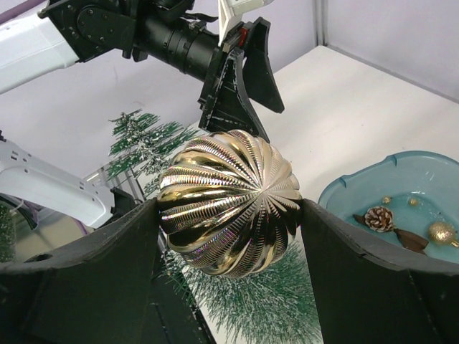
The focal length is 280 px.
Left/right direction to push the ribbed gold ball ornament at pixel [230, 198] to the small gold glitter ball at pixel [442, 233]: right.
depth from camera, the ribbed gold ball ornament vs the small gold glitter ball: closer
